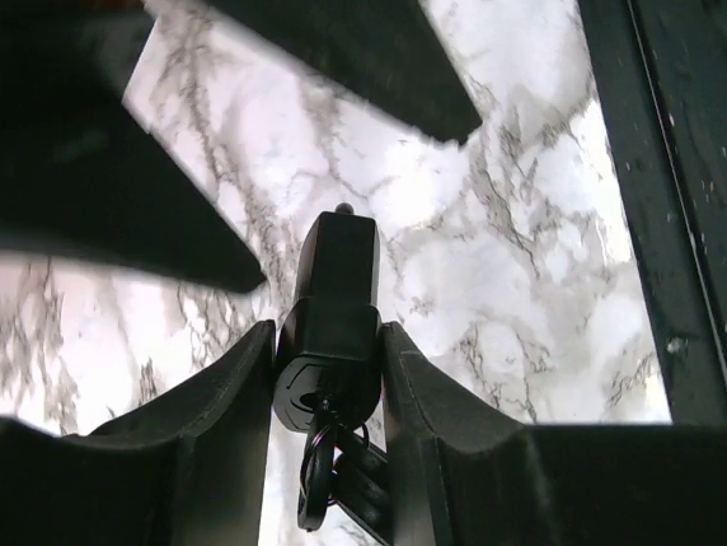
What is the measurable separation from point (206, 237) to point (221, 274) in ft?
0.04

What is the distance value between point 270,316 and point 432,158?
0.571 ft

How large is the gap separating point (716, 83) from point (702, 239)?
105mm

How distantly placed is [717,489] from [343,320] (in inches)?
3.61

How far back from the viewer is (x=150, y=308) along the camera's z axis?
42.4 cm

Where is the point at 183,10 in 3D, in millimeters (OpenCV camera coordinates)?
(-174, -253, 471)

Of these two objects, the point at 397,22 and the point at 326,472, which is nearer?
the point at 397,22

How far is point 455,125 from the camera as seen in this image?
0.316ft

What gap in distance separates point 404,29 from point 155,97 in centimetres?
44.5

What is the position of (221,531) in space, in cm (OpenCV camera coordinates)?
(-2.5, 4.5, 8.6)

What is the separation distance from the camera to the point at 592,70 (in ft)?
1.16

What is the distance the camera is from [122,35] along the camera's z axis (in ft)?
0.44

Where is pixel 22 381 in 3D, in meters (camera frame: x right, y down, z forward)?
(-0.319, 0.101, 0.452)

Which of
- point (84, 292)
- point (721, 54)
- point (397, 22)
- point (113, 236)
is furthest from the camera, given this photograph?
point (84, 292)

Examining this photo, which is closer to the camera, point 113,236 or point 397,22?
point 397,22

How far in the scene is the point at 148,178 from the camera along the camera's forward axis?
0.502 ft

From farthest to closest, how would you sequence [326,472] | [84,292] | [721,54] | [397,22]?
[84,292] → [721,54] → [326,472] → [397,22]

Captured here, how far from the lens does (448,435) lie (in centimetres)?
7.0

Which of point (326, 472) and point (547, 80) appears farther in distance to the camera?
point (547, 80)

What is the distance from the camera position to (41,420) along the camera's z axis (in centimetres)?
43.8

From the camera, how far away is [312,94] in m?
0.41

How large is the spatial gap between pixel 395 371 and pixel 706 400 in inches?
11.18

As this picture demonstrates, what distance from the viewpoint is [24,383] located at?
1.478 feet
